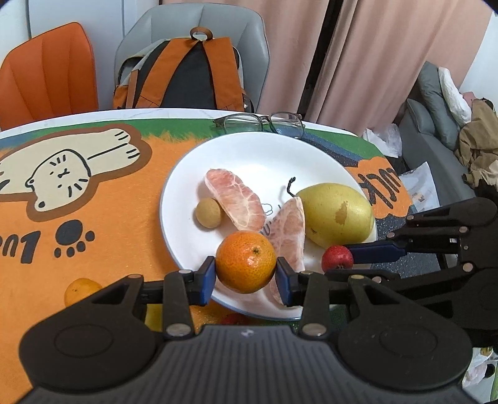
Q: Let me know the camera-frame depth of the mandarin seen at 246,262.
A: About 136 millimeters.
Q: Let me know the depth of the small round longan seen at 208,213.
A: About 201 millimeters.
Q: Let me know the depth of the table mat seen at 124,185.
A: About 238 millimeters.
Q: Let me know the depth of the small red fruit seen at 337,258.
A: About 165 millimeters.
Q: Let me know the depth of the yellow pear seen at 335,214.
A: About 178 millimeters.
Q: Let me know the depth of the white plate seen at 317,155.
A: About 259 millimeters.
